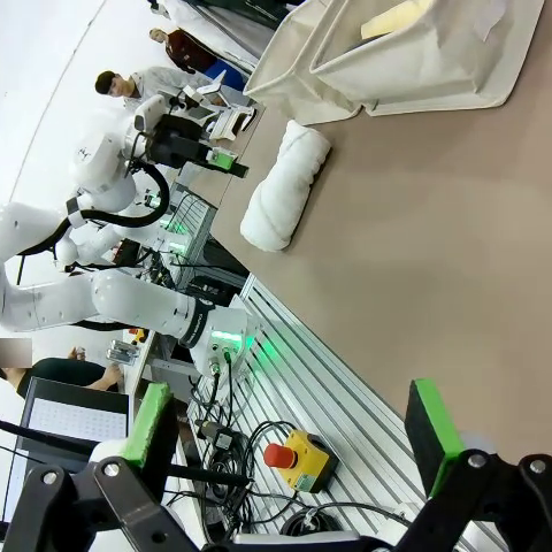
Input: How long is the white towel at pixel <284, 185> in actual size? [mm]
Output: Roughly 208 mm.
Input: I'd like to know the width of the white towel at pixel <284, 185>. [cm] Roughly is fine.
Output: It measures about 7 cm.
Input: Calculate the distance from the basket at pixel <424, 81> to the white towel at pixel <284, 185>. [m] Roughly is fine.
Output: Approximately 0.29 m.
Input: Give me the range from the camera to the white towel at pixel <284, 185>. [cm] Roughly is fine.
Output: Roughly 64 cm from the viewpoint.
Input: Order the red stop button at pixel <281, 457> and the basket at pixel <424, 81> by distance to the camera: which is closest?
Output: The basket is nearer.
